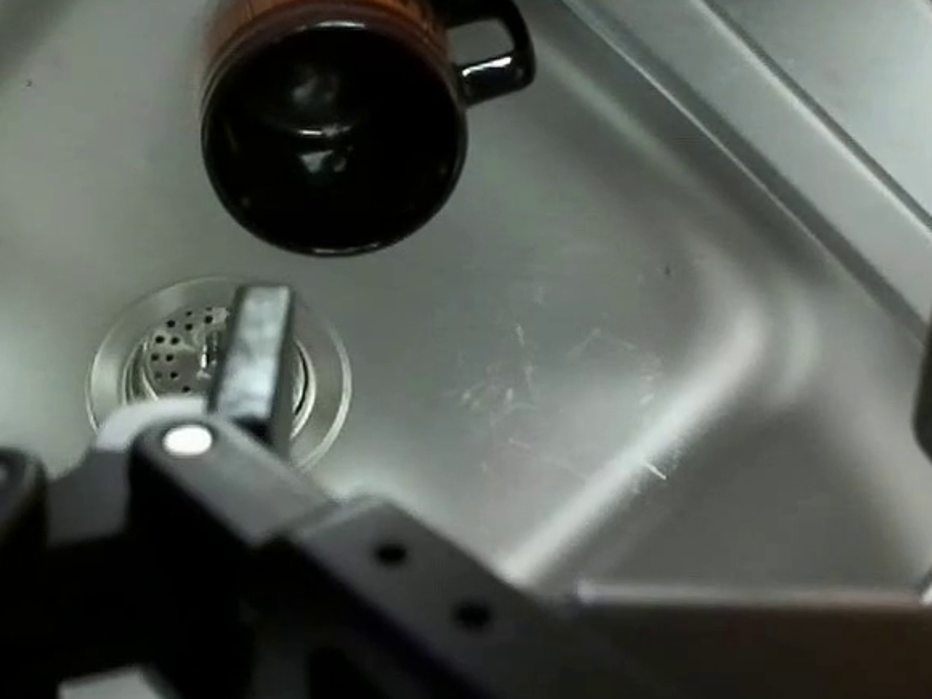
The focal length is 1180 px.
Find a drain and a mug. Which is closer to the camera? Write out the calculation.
Drain: at (166, 340), depth ≈ 54.2 cm
Mug: at (336, 96), depth ≈ 44.3 cm
Compare the depths: 44.3 < 54.2
Closer: mug
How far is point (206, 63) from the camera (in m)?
0.411
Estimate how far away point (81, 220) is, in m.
0.511
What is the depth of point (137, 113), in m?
0.493
